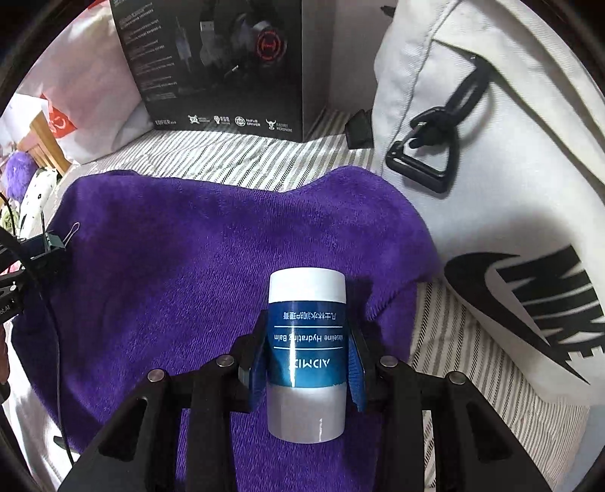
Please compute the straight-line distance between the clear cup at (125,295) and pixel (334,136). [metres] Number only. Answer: Can't see any clear cup
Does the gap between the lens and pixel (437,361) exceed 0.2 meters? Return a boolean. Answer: False
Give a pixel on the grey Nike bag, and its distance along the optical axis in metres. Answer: (492,170), 0.067 meters
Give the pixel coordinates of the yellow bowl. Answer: No yellow bowl in this image
